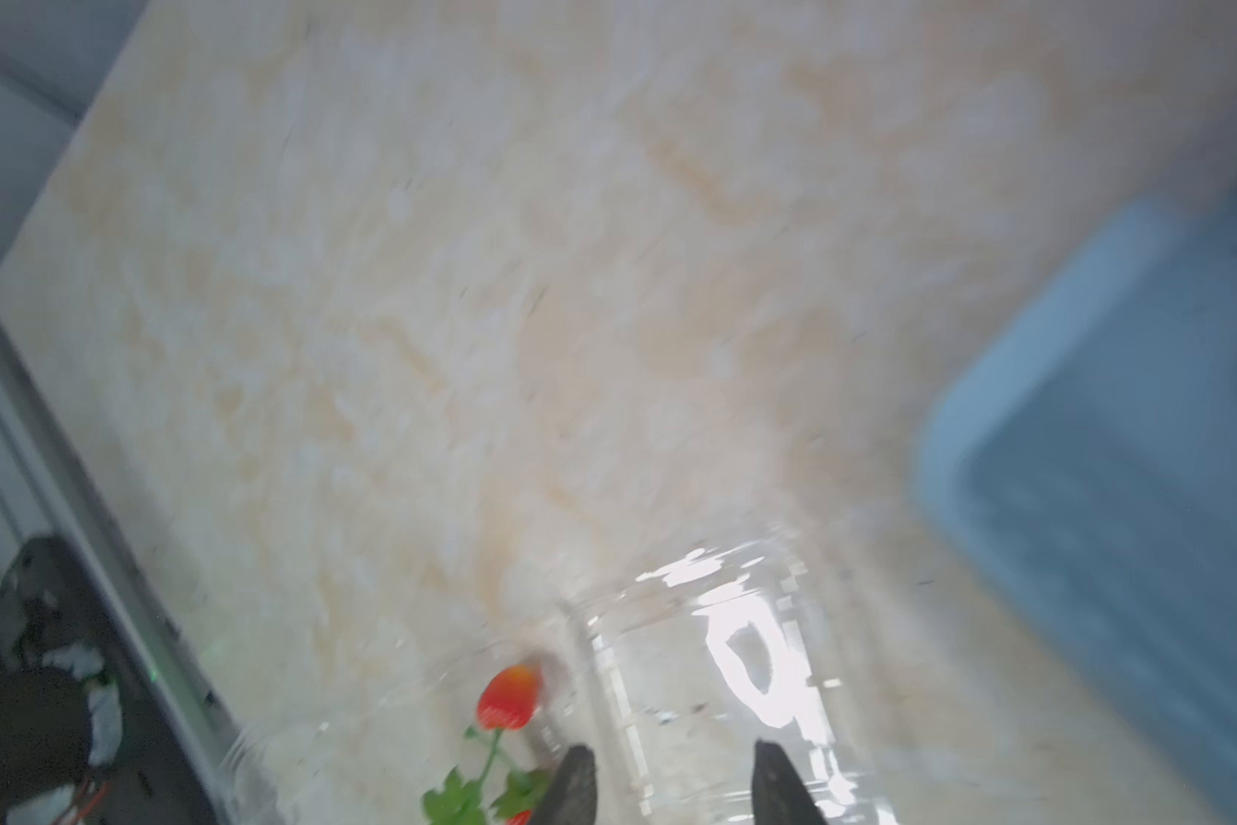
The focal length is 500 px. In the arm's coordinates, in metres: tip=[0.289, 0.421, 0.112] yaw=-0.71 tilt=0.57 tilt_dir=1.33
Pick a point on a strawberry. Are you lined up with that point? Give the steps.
Strawberry: pixel (510, 695)
Where the gripper would land: (748, 619)
Offset right in the picture ≈ -0.089 m
Offset up in the picture ≈ -0.030 m
Picture right, in the arm's axes = (cos(yaw), sin(yaw)) = (cos(-0.71), sin(-0.71)) = (0.758, -0.652)
Picture up, in the arm's axes = (-sin(yaw), cos(yaw)) = (0.652, 0.758)
Move = offset right × picture right + offset up × picture up = -0.089 × (0.758, -0.652) + (-0.030) × (0.652, 0.758) = (-0.087, 0.035) m
New position = tip + move = (0.289, 0.421) + (-0.087, 0.035) = (0.202, 0.456) m
Length of the move = √((-0.087)² + 0.035²) = 0.094 m
Lined up (within 0.02 m)? 0.094 ≥ 0.02, so no
